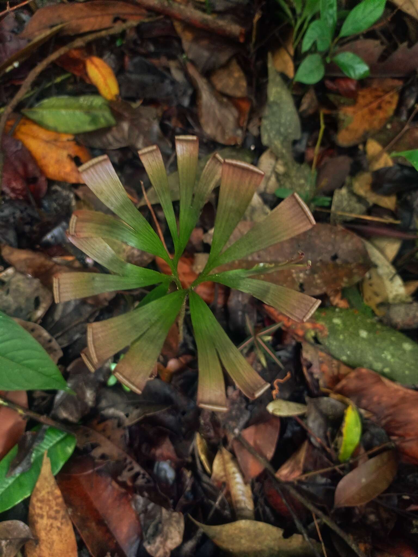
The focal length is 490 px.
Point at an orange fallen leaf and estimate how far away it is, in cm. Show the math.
Location: (51, 150)
Edges: (9, 120), (81, 179)
Span in pixels = sqrt((81 - 9)^2 + (179 - 120)^2) = 93 px
Actual span ≈ 9.7 cm
Distance from the camera = focal length * actual span / span in pixels = 490 * 9.7 / 93 = 51.1 cm
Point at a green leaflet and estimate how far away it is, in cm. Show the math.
Location: (72, 113)
Edges: (21, 111), (112, 114)
Span in pixels = sqrt((112 - 21)^2 + (114 - 111)^2) = 91 px
Actual span ≈ 9.4 cm
Distance from the camera = focal length * actual span / span in pixels = 490 * 9.4 / 91 = 50.6 cm
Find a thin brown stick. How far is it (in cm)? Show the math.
Location: (154, 217)
Edges: (141, 180), (170, 256)
Span in pixels = sqrt((170 - 141)^2 + (256 - 180)^2) = 81 px
Actual span ≈ 8.1 cm
Distance from the camera = focal length * actual span / span in pixels = 490 * 8.1 / 81 = 49.0 cm
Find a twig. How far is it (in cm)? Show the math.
Location: (359, 216)
Edges: (315, 208), (399, 223)
Span in pixels = sqrt((399 - 315)^2 + (223 - 208)^2) = 85 px
Actual span ≈ 9.4 cm
Distance from the camera = focal length * actual span / span in pixels = 490 * 9.4 / 85 = 54.2 cm
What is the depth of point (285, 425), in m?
0.486
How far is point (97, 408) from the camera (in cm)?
47.0
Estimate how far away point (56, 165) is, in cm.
50.6
